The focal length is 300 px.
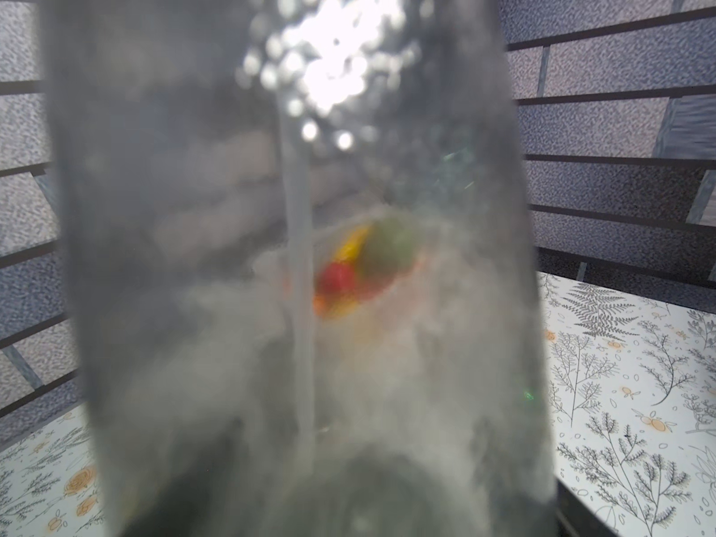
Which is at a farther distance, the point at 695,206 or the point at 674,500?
the point at 695,206

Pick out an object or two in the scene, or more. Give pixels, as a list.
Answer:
- thin dip tube (298, 279)

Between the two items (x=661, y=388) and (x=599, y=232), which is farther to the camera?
(x=599, y=232)

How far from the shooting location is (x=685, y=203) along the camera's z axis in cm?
47.0

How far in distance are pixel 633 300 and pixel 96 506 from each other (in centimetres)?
76.9

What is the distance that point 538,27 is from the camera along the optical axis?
19.67 inches

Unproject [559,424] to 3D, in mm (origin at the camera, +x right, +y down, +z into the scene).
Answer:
(225, 163, 336)

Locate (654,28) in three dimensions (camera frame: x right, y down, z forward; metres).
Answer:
(0.418, -0.316, 0.420)

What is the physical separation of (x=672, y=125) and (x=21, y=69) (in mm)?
880

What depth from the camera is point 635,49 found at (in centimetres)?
44.0

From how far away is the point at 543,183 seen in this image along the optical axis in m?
0.588

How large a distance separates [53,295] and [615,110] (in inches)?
34.97

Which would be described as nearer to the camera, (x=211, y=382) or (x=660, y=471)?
(x=211, y=382)

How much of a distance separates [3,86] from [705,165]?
36.85 inches

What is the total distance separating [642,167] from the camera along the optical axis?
0.486 metres

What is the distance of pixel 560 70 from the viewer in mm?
504

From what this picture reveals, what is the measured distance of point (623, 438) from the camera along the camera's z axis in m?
0.317

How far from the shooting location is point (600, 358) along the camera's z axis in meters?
0.405
